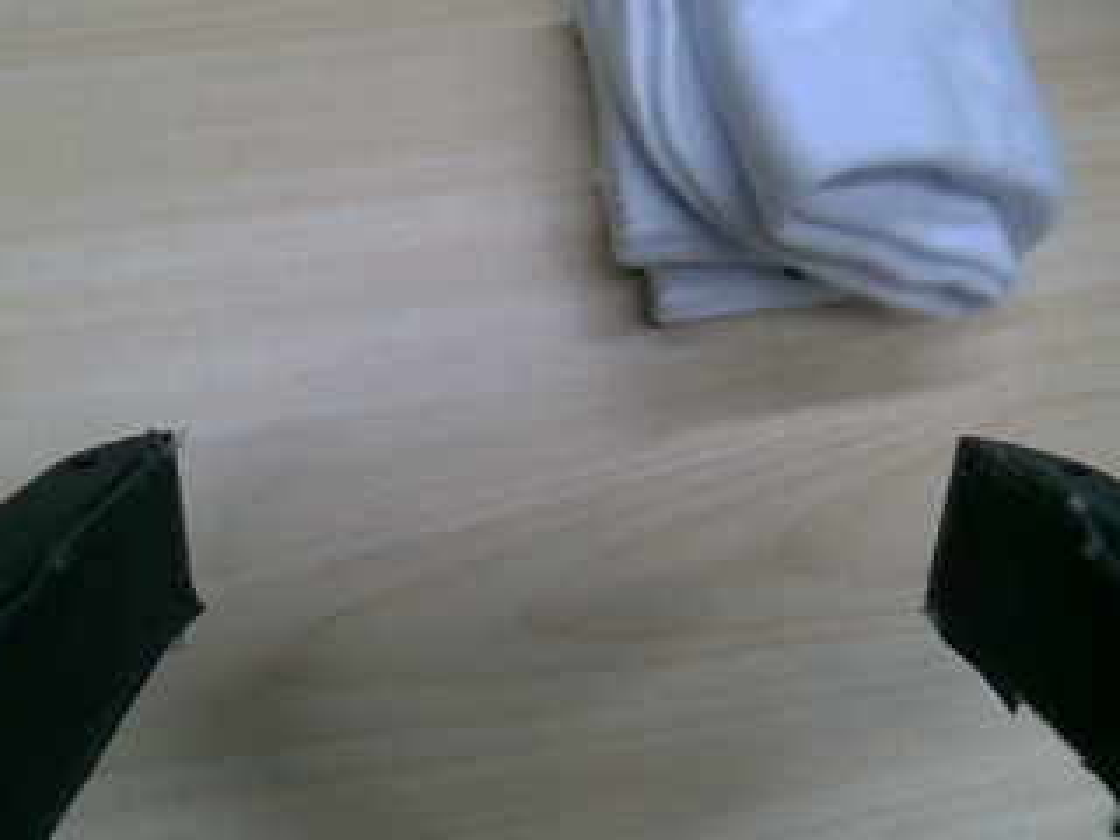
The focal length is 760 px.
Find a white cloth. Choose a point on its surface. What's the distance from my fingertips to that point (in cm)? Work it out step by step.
Where the fingertips would meet: at (558, 433), depth ≈ 11.2 cm
White cloth: at (831, 166), depth ≈ 10.4 cm
Forward = object depth - fingertip depth = 10.4 - 11.2 = -0.8 cm
Right of the fingertips ≈ 3.7 cm
Down from the fingertips ≈ -3.7 cm
Distance = sqrt(forward^2 + right^2 + down^2) = sqrt((-0.8)^2 + 3.7^2 + (-3.7)^2) = 5.3 cm
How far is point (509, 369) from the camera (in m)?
0.13
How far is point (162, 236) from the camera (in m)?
0.14
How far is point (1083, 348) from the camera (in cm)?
14.5
